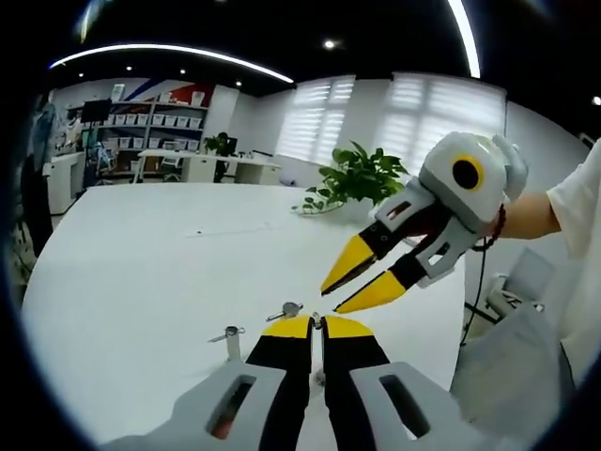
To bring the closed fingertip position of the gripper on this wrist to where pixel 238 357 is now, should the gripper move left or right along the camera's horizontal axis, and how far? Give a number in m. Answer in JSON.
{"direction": "left", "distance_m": 0.085}

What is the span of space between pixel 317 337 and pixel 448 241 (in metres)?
0.212

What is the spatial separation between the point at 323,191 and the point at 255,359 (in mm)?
802

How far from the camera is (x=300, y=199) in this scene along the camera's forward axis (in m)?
1.081

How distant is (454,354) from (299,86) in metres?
4.916

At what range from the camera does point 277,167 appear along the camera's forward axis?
10.643ft

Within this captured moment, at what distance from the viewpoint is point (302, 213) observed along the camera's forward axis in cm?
81.4

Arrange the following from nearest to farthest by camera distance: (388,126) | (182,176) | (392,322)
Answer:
(392,322), (388,126), (182,176)

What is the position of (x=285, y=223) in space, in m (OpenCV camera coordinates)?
(-0.097, -0.019, 0.655)

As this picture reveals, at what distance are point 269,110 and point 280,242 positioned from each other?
16.599 feet

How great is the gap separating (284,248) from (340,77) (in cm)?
378.3

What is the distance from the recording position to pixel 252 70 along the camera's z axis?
356.4 cm

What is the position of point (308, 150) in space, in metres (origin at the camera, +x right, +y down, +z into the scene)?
(-0.106, -1.453, 3.492)

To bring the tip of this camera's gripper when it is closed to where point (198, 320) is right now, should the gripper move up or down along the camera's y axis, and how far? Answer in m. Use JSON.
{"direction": "down", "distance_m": 0.065}

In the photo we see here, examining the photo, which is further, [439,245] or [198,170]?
[198,170]

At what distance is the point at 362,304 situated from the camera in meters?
0.123

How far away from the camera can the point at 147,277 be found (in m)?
0.238

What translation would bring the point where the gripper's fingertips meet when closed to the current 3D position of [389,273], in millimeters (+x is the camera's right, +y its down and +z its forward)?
(48, -28, 12)

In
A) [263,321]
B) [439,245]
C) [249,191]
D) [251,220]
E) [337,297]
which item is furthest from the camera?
[249,191]

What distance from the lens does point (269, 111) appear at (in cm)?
439.4

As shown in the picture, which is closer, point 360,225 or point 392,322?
point 392,322

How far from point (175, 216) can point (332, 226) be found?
0.552 metres

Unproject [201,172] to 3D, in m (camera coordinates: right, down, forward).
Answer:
(-1.635, -0.820, 2.462)

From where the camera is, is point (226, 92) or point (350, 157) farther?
point (226, 92)

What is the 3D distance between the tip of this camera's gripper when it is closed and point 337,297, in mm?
251

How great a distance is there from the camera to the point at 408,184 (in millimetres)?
162

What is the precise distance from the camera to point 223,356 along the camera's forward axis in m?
0.179
